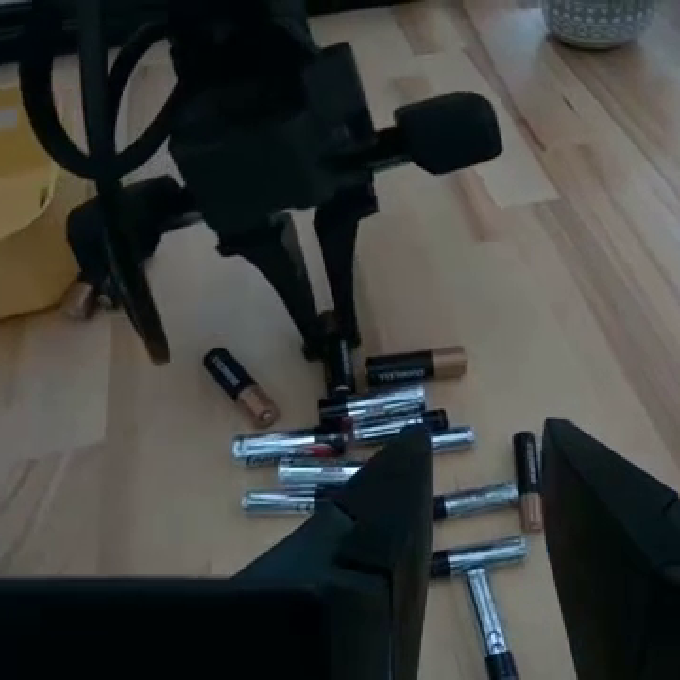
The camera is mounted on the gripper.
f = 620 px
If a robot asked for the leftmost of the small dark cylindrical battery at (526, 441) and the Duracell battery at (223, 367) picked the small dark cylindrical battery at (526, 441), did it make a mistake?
yes
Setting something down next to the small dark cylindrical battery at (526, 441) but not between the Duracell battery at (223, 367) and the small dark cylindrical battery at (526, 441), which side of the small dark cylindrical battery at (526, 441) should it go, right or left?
right
